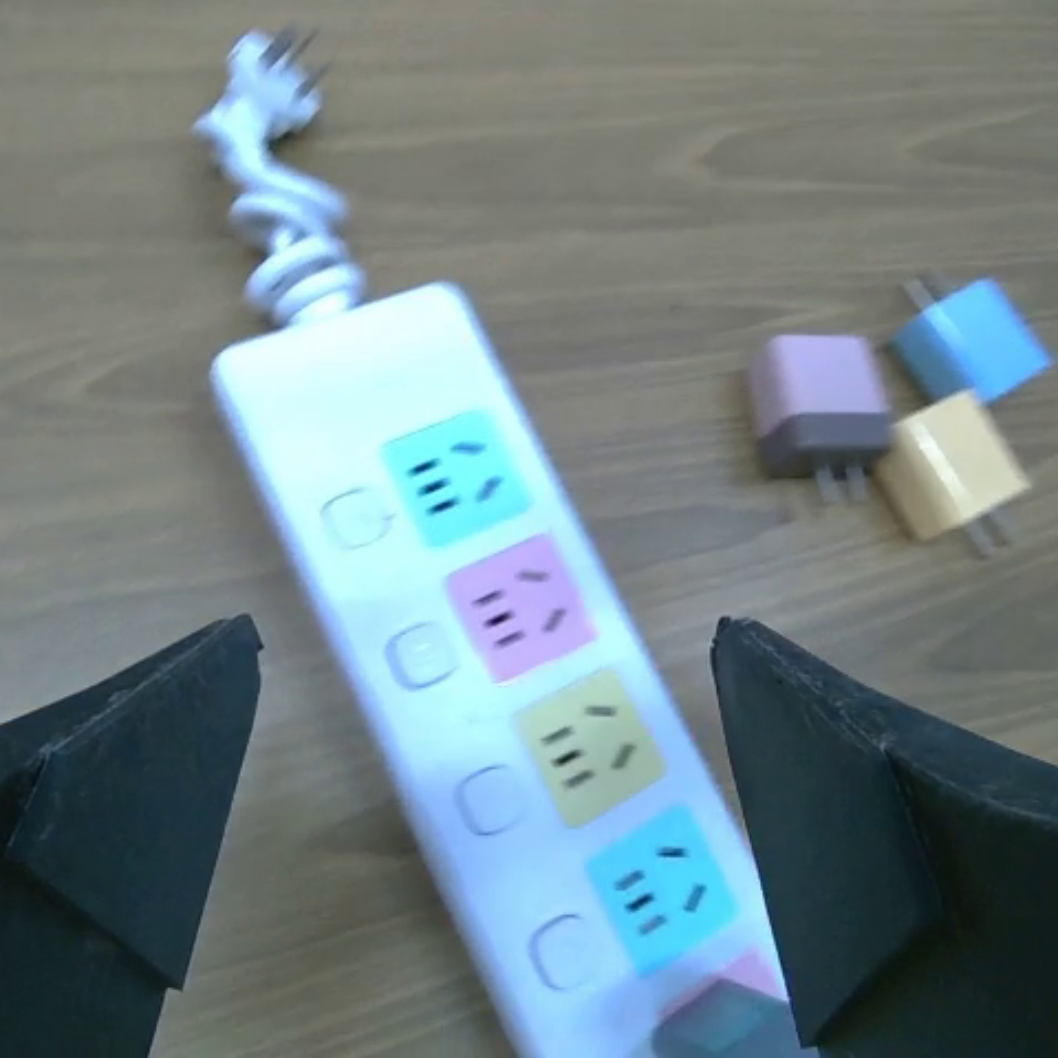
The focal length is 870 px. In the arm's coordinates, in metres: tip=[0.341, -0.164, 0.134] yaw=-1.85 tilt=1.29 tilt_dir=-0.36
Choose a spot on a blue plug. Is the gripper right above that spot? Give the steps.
Blue plug: pixel (966, 340)
Going straight down, the gripper lands at: (421, 722)
Offset right in the image ≈ 0.199 m
Offset up in the image ≈ 0.148 m
Image right, in the arm's axes = (cos(yaw), sin(yaw)) = (cos(-1.85), sin(-1.85)) = (-0.276, -0.961)
Image up, in the arm's axes = (-sin(yaw), cos(yaw)) = (0.961, -0.276)
Move = offset right · image right + offset up · image up = 0.199 · (-0.276, -0.961) + 0.148 · (0.961, -0.276) = (0.087, -0.232) m
New position = tip + move = (0.341, -0.164) + (0.087, -0.232) = (0.428, -0.396) m
Distance to move = √(0.087² + (-0.232)²) = 0.248 m
Lined up (within 0.02 m)? 0.248 ≥ 0.02, so no
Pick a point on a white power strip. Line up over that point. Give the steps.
White power strip: pixel (585, 849)
Going straight down, the gripper lands at: (421, 722)
Offset right in the image ≈ 0.044 m
Offset up in the image ≈ -0.031 m
Image right, in the arm's axes = (cos(yaw), sin(yaw)) = (cos(-1.85), sin(-1.85)) = (-0.276, -0.961)
Image up, in the arm's axes = (-sin(yaw), cos(yaw)) = (0.961, -0.276)
Move = offset right · image right + offset up · image up = 0.044 · (-0.276, -0.961) + (-0.031) · (0.961, -0.276) = (-0.042, -0.034) m
New position = tip + move = (0.341, -0.164) + (-0.042, -0.034) = (0.299, -0.198) m
Distance to move = √((-0.042)² + (-0.034)²) = 0.054 m
Lined up to begin with (within 0.02 m)? 0.054 ≥ 0.02, so no
